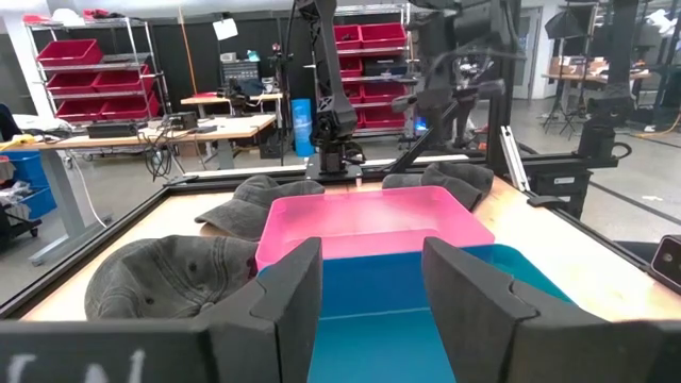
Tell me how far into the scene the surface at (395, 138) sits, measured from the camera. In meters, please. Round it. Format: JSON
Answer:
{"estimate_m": 3.58}
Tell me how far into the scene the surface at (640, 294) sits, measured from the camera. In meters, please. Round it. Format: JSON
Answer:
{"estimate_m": 0.37}
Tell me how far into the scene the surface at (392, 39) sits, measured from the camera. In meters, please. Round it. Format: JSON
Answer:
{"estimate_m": 3.39}
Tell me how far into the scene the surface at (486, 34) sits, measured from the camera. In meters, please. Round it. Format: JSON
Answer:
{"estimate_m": 0.51}
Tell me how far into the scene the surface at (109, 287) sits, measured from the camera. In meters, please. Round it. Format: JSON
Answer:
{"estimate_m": 0.34}
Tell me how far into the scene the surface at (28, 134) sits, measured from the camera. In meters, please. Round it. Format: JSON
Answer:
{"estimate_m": 2.43}
